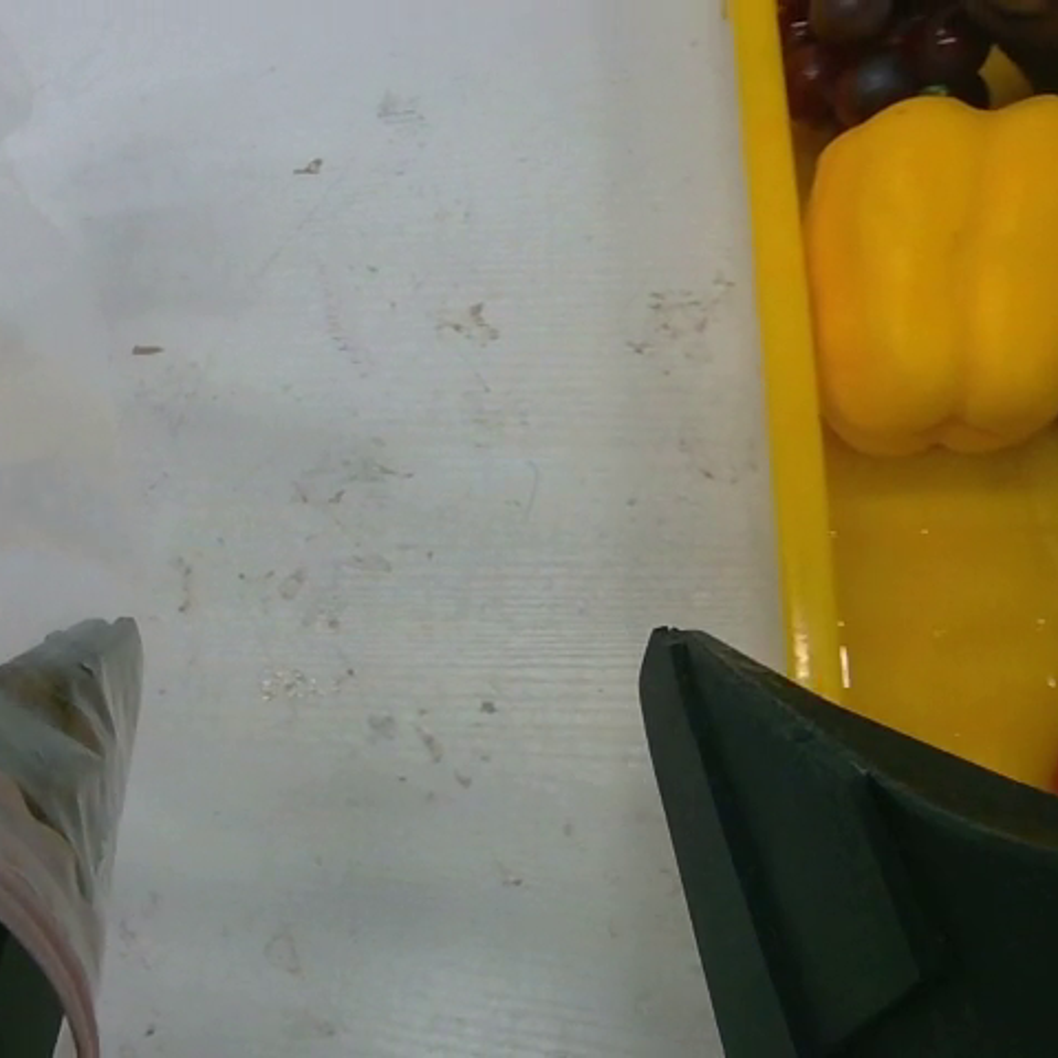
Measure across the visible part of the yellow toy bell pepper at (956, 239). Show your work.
Actual size ≈ 8.3 cm
Endpoints: (956, 100), (956, 448)
Apparent size = 448 − 100 = 348 px
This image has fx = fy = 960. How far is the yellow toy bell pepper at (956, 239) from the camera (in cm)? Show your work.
Depth = focal length × actual size ÷ apparent size = 960 × 8.3 ÷ 348 = 22.9 cm
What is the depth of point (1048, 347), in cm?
21.8
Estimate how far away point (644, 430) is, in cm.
29.7
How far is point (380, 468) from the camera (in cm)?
31.8
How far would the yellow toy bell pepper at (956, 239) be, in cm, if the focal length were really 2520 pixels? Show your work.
Depth = focal length × actual size ÷ apparent size = 2520 × 8.3 ÷ 348 = 60.1 cm
